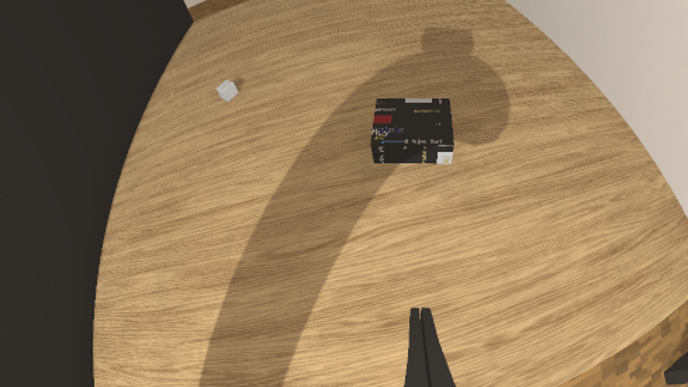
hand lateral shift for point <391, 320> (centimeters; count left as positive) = 1
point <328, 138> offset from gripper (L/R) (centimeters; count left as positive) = 10
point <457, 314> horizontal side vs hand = right
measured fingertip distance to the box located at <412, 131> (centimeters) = 29
